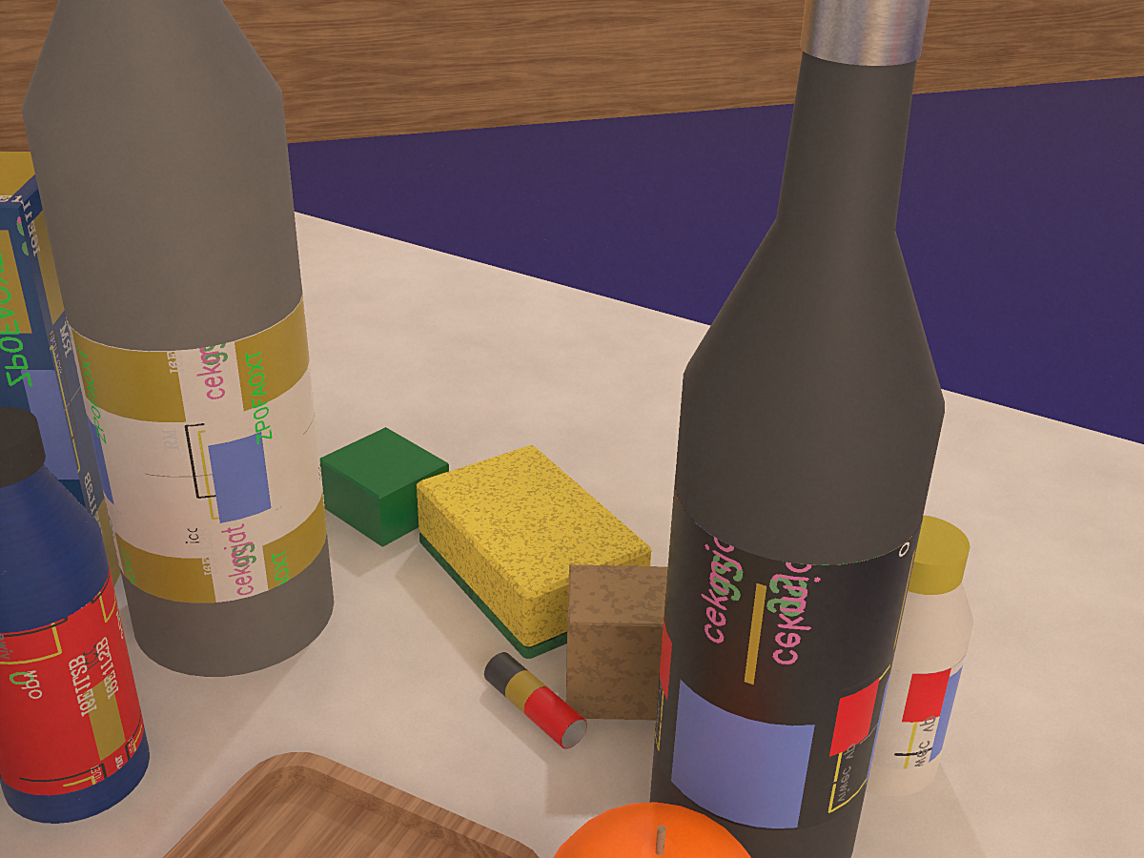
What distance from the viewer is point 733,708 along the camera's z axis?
0.382 m

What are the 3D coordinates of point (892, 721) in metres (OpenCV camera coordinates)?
(0.118, 0.107, 0.450)

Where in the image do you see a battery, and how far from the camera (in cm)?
[536, 700], 49.1 cm

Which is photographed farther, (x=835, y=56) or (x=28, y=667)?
(x=28, y=667)

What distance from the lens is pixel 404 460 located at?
1.992 feet

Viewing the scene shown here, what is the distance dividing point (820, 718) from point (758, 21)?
3.202 m

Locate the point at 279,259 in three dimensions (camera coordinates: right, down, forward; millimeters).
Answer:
(-107, -62, 450)

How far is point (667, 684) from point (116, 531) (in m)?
0.238

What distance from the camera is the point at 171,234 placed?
0.415 meters

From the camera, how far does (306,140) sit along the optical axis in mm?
3104

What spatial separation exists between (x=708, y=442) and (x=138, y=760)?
0.264 m

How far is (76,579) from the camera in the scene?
40.9 cm

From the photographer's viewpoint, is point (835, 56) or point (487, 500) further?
point (487, 500)

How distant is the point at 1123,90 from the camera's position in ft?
12.038

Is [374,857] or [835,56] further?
[374,857]

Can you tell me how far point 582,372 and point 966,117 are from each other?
2.979m

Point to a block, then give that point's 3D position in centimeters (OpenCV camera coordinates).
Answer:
(377, 483), at (-9.3, 2.6, 59.0)

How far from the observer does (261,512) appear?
48.5 centimetres

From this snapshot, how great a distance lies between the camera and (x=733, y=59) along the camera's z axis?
3.354 meters
